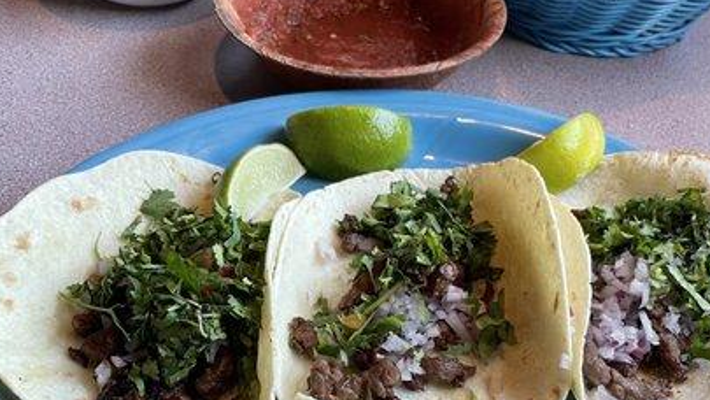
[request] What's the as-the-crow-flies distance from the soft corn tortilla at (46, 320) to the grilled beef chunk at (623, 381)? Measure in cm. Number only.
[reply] 22.0
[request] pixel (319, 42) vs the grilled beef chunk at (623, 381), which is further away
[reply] pixel (319, 42)
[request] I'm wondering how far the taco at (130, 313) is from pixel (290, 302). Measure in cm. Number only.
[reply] 6.6
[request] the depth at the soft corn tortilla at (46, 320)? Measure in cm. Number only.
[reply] 51.5
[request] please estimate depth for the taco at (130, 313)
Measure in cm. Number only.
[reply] 51.1
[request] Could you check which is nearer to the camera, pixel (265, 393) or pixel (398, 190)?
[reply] pixel (265, 393)
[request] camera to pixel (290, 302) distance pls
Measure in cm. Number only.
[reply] 54.3
